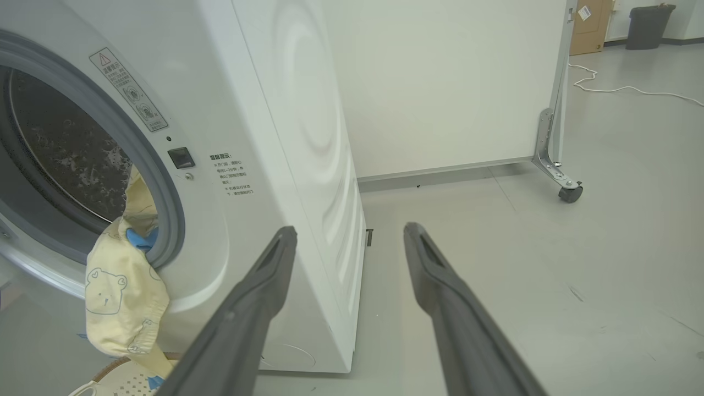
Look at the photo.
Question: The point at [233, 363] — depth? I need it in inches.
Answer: Looks like 2.3 in.

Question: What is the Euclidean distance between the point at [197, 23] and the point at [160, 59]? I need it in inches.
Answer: Roughly 1.9 in.

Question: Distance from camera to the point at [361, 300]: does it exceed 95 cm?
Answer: No.

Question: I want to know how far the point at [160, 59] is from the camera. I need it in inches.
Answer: Around 8.5 in.

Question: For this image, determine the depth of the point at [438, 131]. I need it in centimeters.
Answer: 78.9 cm, roughly.

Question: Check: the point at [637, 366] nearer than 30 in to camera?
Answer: Yes.

